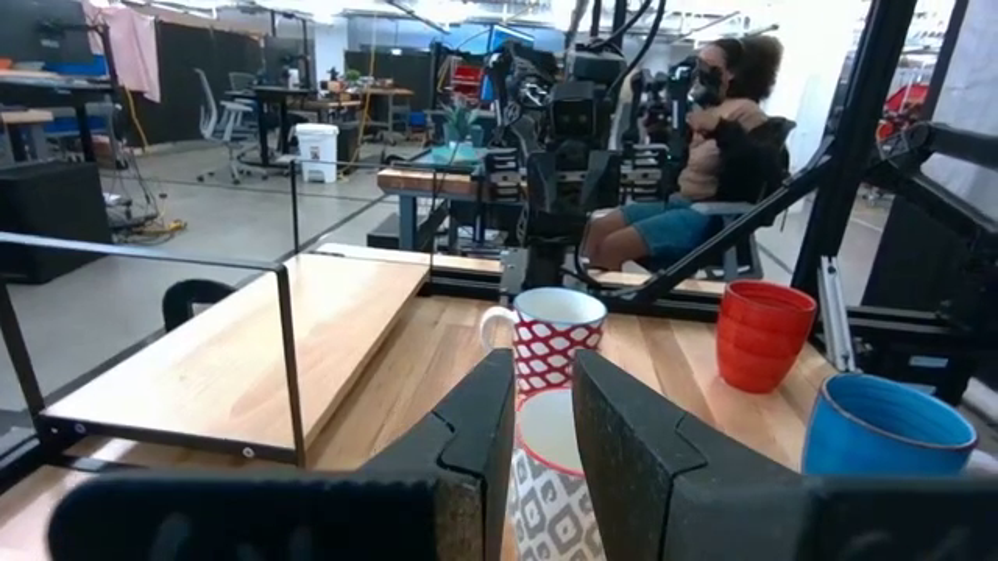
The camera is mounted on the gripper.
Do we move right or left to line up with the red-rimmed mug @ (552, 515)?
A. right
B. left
A. right

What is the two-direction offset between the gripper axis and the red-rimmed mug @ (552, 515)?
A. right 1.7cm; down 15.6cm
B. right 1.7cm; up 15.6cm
A. right 1.7cm; down 15.6cm

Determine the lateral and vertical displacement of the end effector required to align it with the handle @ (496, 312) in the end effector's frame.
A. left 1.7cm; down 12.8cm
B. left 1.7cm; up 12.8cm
A. left 1.7cm; down 12.8cm

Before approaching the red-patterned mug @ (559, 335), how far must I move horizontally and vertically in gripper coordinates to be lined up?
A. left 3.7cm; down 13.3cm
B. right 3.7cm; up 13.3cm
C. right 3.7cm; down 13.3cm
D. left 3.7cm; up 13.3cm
C. right 3.7cm; down 13.3cm

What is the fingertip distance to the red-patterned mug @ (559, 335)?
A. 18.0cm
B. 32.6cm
B. 32.6cm

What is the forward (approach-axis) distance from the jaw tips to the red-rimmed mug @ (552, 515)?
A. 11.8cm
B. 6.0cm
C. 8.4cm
A. 11.8cm

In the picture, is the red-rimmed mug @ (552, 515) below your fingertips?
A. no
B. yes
B. yes

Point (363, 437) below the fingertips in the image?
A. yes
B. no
A. yes

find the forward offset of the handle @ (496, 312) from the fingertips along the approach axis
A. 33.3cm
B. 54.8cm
A. 33.3cm

